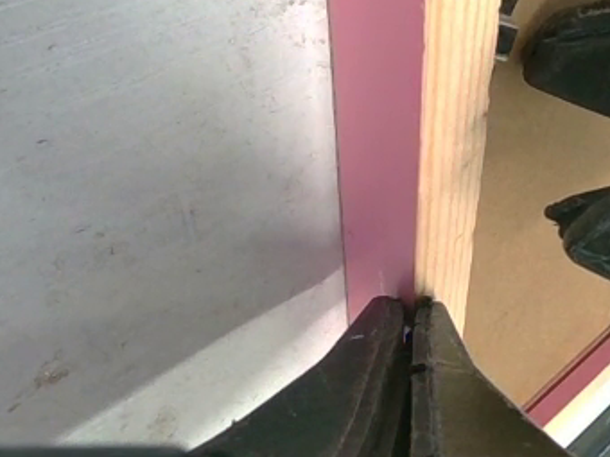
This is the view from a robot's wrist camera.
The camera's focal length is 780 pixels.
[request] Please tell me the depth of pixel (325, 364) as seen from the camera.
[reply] 10.7 centimeters from the camera.
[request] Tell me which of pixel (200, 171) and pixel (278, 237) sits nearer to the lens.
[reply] The closer one is pixel (200, 171).
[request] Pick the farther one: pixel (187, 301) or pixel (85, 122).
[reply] Looks like pixel (187, 301).
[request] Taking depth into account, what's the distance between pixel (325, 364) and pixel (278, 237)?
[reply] Around 3.7 centimeters.
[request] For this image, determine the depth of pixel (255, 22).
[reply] I'd estimate 10.9 centimeters.
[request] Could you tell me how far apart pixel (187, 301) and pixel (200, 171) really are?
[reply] 2.6 centimeters or so.
